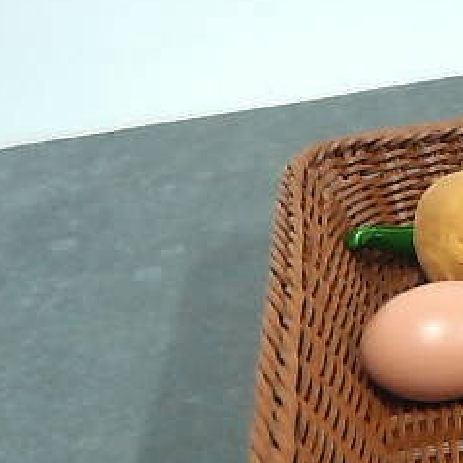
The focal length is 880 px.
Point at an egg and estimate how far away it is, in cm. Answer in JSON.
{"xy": [440, 339], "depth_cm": 31.0}
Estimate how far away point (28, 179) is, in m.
0.644
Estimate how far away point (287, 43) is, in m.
0.672
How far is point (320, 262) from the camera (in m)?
0.359
